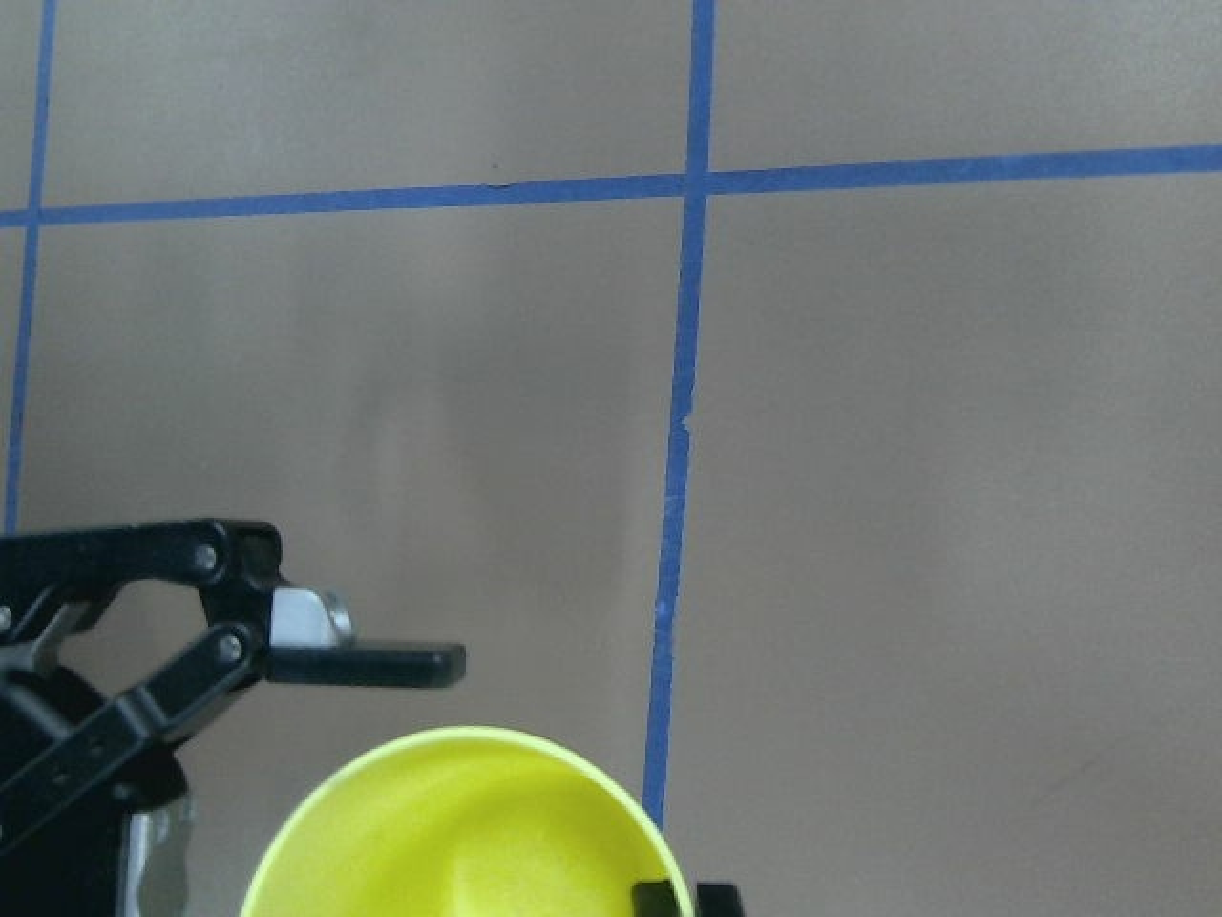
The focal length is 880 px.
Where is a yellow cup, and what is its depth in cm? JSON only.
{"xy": [461, 820], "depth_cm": 20.7}
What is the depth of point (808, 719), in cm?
36.2
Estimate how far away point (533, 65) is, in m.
0.413
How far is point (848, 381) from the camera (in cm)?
36.2
